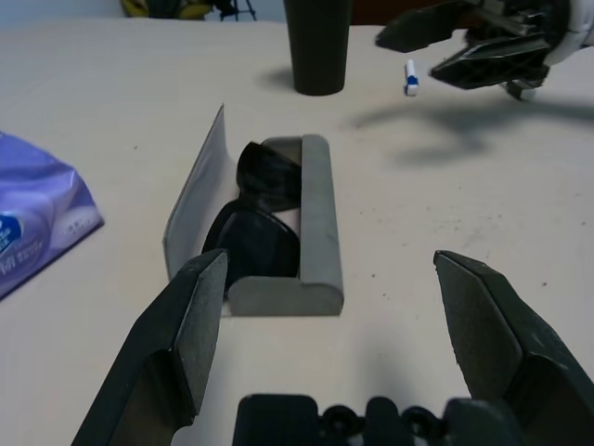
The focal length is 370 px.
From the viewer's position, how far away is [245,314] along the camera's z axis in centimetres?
18.3

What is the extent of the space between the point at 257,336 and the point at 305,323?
0.079 ft

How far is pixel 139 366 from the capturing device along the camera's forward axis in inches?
2.76

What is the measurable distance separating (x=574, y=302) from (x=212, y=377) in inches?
6.96

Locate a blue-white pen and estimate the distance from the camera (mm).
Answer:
[410, 76], 408 mm

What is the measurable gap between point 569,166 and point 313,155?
7.58 inches

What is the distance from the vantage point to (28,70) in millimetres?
543

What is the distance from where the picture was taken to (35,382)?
0.162 m

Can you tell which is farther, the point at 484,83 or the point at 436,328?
the point at 484,83

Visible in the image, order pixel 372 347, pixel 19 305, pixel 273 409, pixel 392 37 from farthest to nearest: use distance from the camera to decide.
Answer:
pixel 392 37, pixel 19 305, pixel 372 347, pixel 273 409

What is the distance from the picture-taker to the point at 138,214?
0.836ft

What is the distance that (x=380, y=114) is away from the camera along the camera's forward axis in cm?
35.8

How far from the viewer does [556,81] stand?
401 millimetres

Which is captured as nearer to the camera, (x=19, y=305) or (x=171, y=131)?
(x=19, y=305)

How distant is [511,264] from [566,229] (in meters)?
0.052

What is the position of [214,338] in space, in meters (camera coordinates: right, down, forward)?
(-0.023, 0.031, 0.101)

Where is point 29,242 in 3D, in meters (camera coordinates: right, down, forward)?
(-0.150, 0.009, 0.201)

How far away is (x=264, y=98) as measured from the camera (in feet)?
1.341
